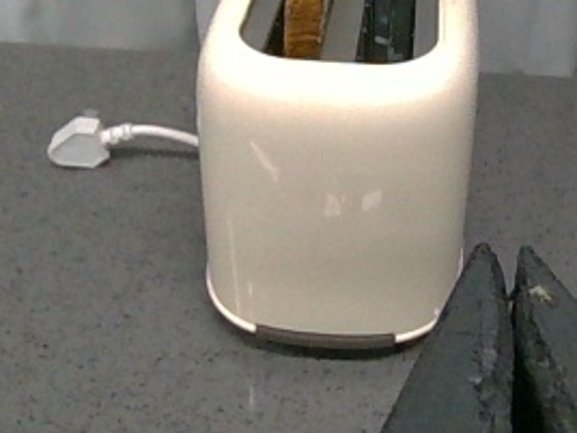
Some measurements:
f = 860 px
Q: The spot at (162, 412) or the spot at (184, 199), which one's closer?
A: spot at (162, 412)
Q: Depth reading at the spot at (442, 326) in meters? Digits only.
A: 0.083
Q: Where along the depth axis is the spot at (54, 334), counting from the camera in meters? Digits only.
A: 0.476
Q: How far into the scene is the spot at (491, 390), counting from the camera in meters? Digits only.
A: 0.074
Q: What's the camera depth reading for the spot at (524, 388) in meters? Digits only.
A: 0.082
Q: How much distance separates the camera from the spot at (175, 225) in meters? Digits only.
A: 0.538
